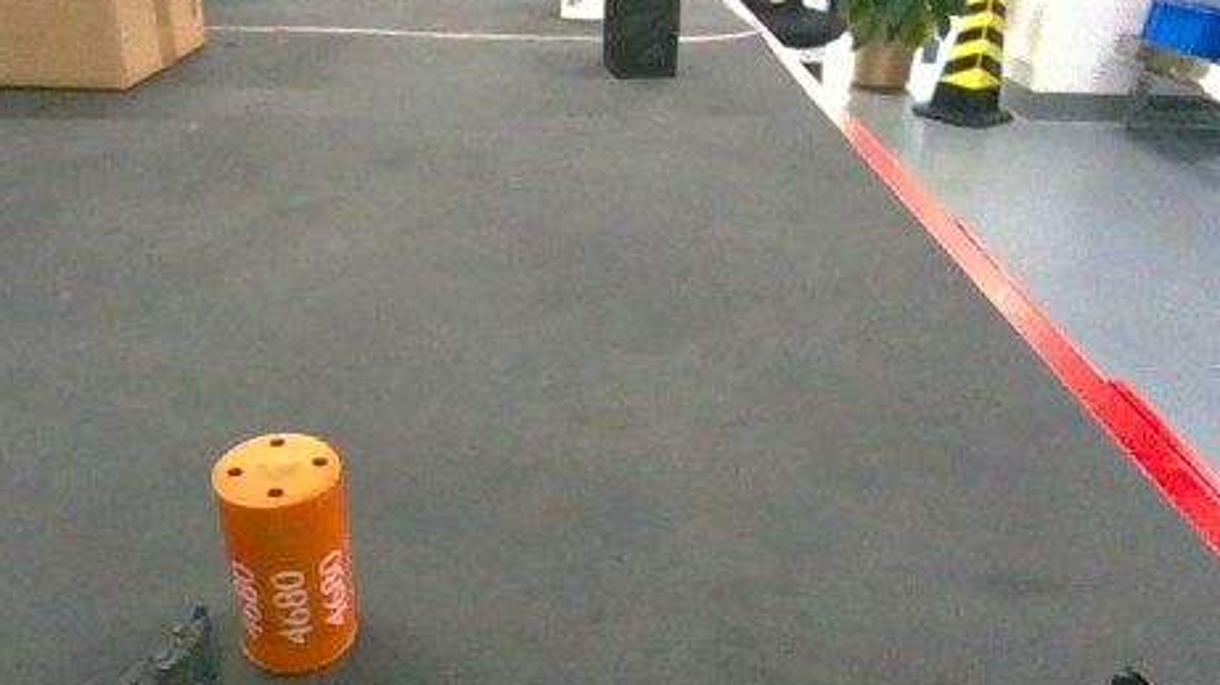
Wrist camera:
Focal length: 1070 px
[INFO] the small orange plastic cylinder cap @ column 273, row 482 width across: 4.1 centimetres
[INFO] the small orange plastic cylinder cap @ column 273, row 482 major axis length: 9.0 centimetres
